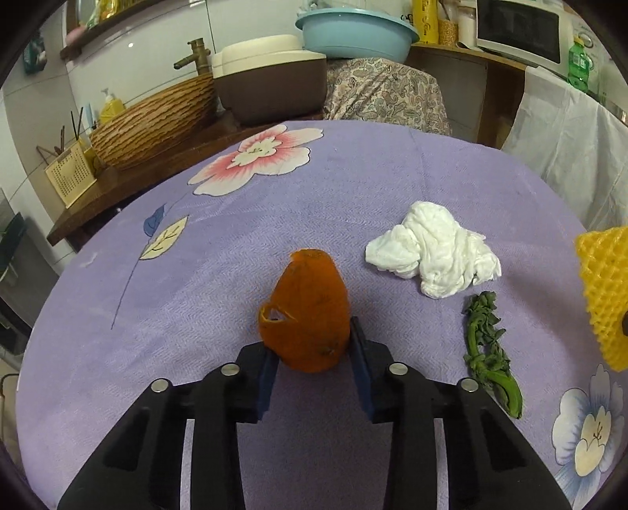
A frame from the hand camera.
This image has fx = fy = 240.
Question: Tell me how far into the scene the purple tablecloth located at column 353, row 177 sits, measured from the camera. Use a full sentence.
Answer: From the viewpoint of this photo, the purple tablecloth located at column 353, row 177 is 0.190 metres away.

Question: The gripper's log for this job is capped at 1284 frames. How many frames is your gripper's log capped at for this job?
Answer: 1284 frames

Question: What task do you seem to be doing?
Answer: Picking up scraps from a table

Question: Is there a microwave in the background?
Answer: Yes, there is a white microwave on the counter.

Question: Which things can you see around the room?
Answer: Orange peel, crumpled white tissue, green stalk, yellow textured object, wicker basket, blue basin, microwave, tap

